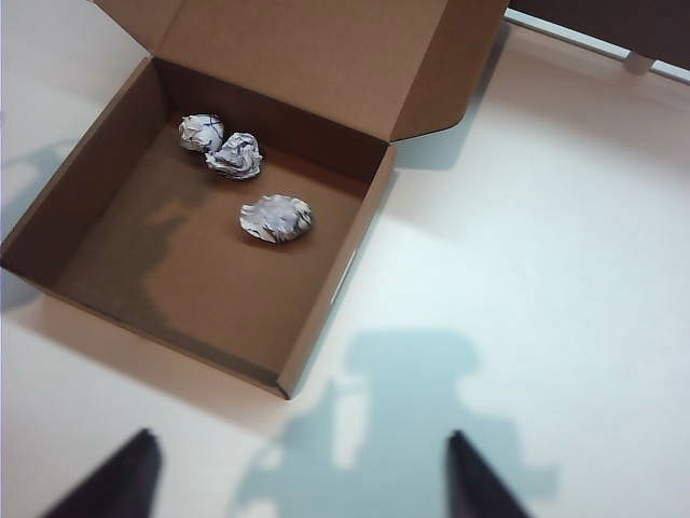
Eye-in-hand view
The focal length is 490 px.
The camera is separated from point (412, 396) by 34 cm.
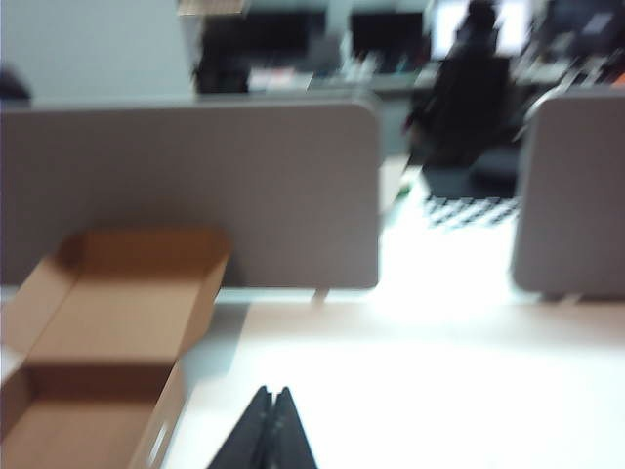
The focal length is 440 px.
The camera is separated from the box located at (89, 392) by 57 cm.
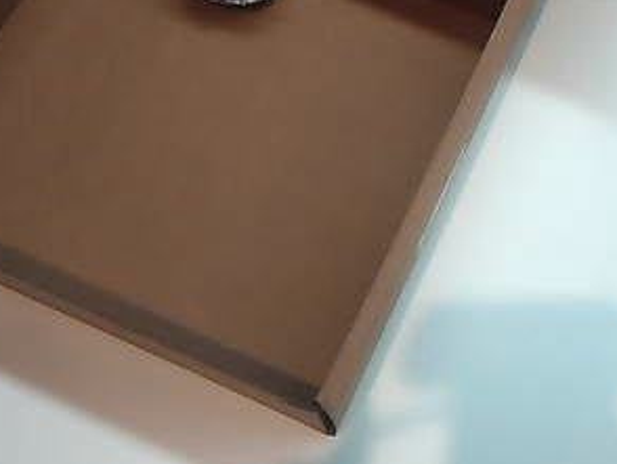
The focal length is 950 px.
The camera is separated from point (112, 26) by 41 cm.
